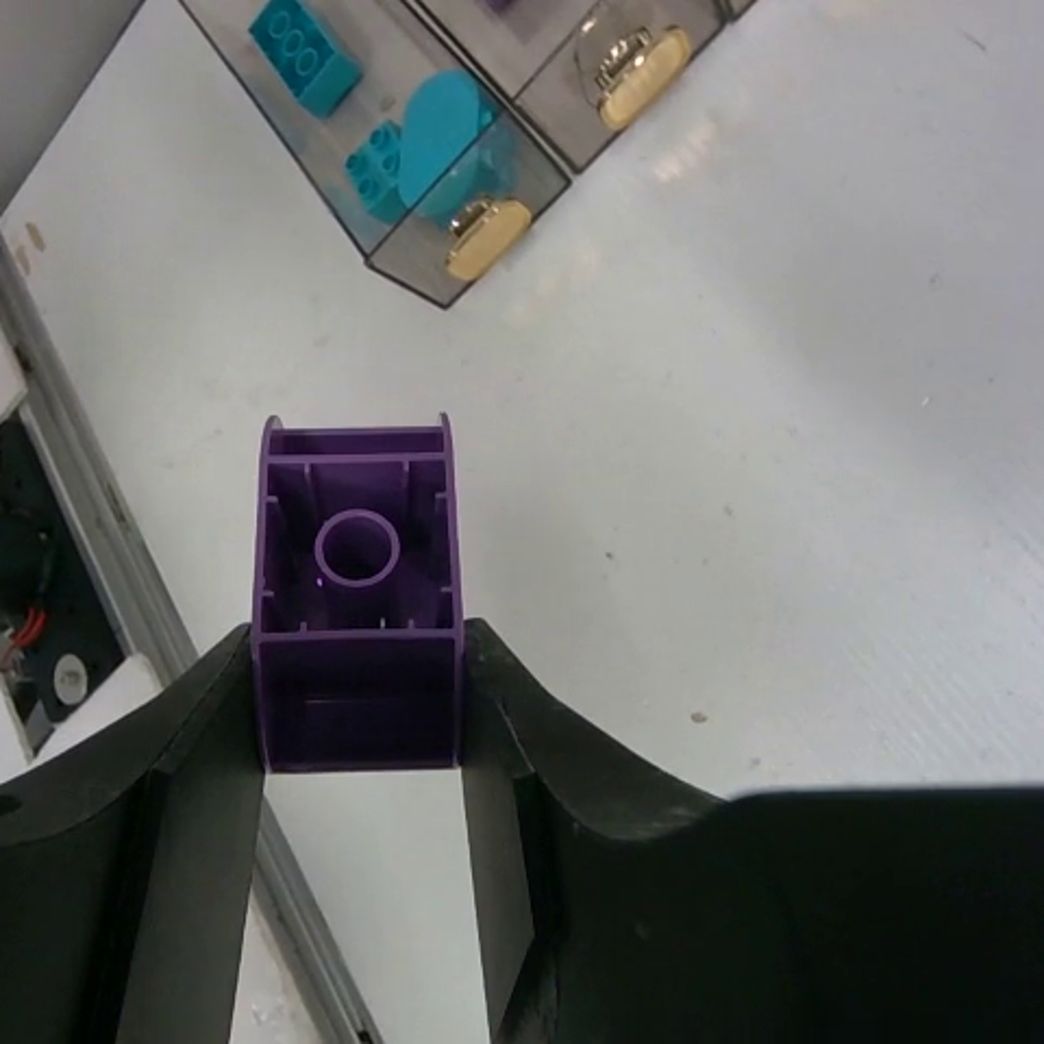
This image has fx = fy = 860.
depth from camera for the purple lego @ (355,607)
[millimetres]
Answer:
About 141 millimetres
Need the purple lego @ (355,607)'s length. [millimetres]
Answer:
About 59 millimetres
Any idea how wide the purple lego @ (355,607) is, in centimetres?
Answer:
About 3.2 centimetres
